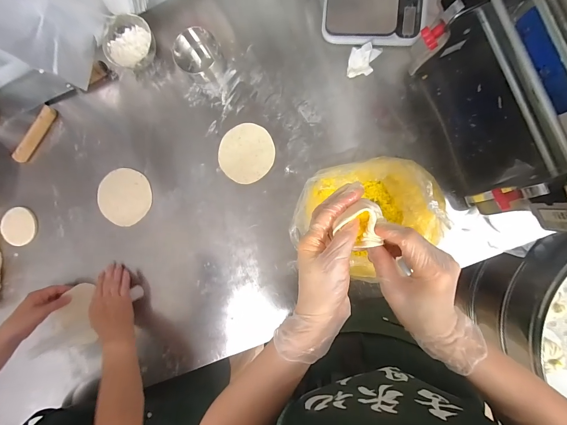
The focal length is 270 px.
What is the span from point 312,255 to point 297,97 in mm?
421

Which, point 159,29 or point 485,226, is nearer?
point 485,226

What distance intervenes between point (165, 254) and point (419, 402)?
55.3cm

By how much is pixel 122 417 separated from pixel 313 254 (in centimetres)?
44.1

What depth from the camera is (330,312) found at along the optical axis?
273mm

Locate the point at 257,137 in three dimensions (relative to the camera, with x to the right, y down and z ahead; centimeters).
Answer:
(-5.6, -16.1, 59.1)

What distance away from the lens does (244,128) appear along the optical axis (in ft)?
1.954

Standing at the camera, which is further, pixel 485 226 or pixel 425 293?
pixel 485 226

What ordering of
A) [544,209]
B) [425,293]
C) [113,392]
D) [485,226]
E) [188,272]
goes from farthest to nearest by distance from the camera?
[188,272], [485,226], [113,392], [544,209], [425,293]

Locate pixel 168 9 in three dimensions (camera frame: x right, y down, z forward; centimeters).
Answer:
(-26.9, -47.4, 63.9)

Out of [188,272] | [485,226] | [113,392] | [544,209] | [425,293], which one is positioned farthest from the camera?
[188,272]

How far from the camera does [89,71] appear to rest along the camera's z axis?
59.4 cm

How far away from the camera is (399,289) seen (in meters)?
0.272

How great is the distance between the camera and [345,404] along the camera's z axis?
27.0cm

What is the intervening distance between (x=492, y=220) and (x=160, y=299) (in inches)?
28.49

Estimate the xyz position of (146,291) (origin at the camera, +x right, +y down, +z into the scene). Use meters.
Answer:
(-0.321, 0.185, 0.642)

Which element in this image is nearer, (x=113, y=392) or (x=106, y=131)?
(x=113, y=392)

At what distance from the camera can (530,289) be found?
57.7 centimetres

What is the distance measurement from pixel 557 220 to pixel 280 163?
17.34 inches

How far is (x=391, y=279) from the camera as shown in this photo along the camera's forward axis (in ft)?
0.908

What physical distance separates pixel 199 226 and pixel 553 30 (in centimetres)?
61.8

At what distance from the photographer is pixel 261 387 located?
302 millimetres

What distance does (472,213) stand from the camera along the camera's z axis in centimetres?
54.9
